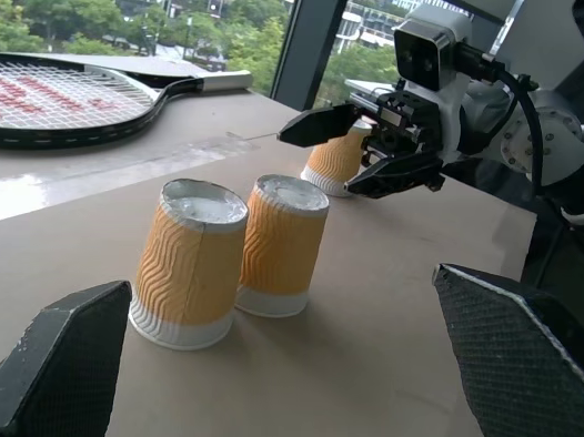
> To grasp the cups, what opening width is needed?
about 59 millimeters
> Report the longest visible dimension of the cups.
about 103 millimeters
> Depth estimate for the cups, please.
about 244 millimeters
